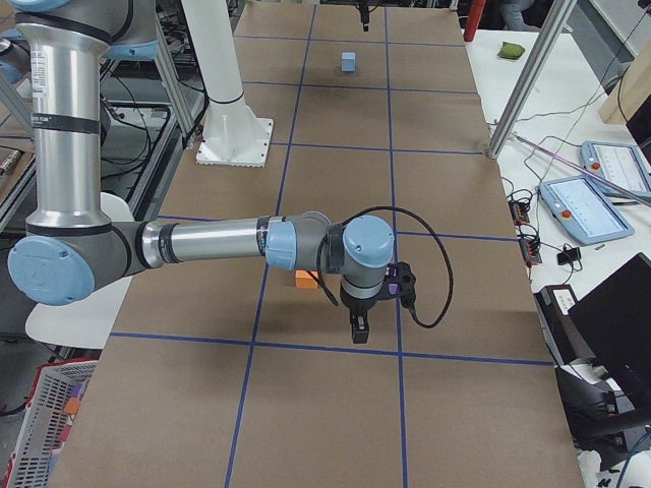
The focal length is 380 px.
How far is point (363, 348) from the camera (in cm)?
101.1
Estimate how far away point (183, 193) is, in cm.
133.2
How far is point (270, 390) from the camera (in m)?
0.953
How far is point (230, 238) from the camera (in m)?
0.699
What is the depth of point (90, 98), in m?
0.565
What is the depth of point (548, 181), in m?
1.482
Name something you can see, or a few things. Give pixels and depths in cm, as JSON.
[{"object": "green bean bag", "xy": [510, 50], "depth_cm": 201.8}, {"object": "red cylinder", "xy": [474, 16], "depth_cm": 202.5}, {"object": "black monitor", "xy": [604, 400], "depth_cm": 98.7}, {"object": "aluminium frame post", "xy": [555, 18], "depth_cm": 101.8}, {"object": "white plastic basket", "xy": [45, 418], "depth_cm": 156.6}]
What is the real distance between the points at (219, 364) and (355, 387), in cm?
36.1
